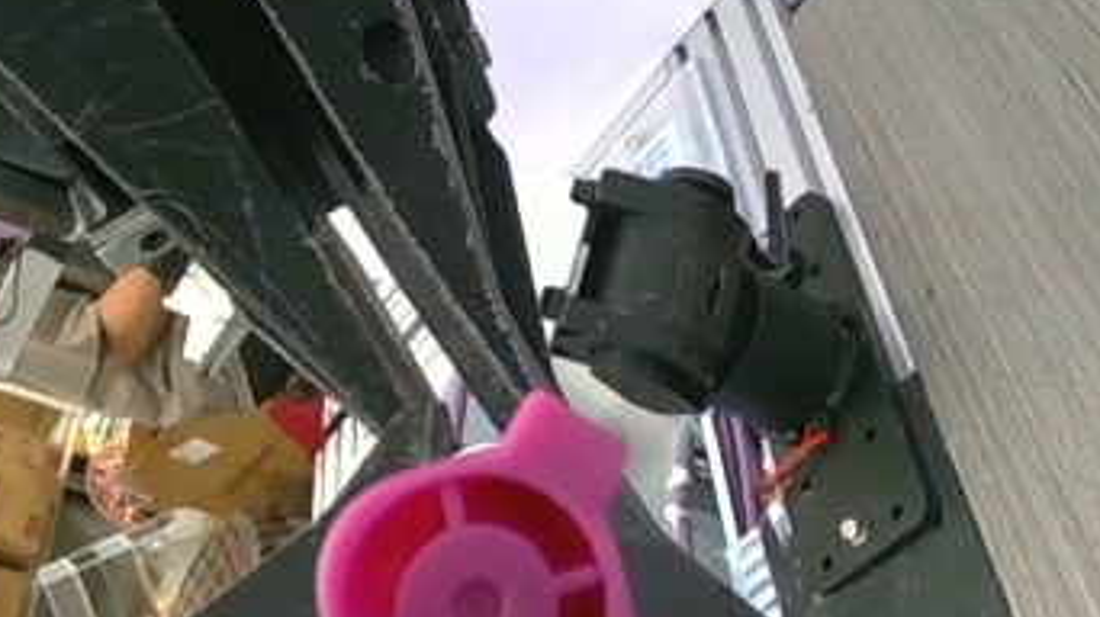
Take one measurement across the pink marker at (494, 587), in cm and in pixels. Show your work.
Physical size ≈ 1.7 cm
Edge pixels: (318, 596), (623, 581)
Apparent size = sqrt((623 - 318)^2 + (596 - 581)^2) = 305 px
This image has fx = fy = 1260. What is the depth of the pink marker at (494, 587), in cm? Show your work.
Distance from the camera = focal length * physical size / apparent size = 1260 * 1.7 / 305 = 7.0 cm
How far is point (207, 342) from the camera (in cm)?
143.3
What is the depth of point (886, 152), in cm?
59.5
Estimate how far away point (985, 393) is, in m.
0.49
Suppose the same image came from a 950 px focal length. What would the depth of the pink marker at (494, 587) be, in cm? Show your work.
Distance from the camera = focal length * physical size / apparent size = 950 * 1.7 / 305 = 5.3 cm
